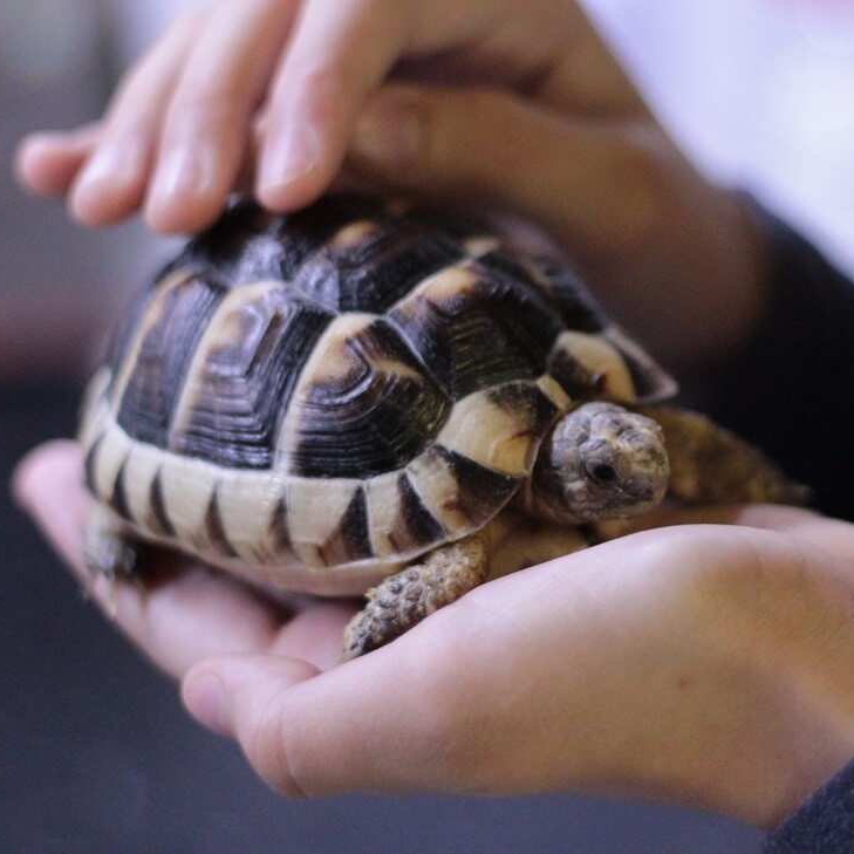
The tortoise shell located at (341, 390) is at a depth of 284mm.
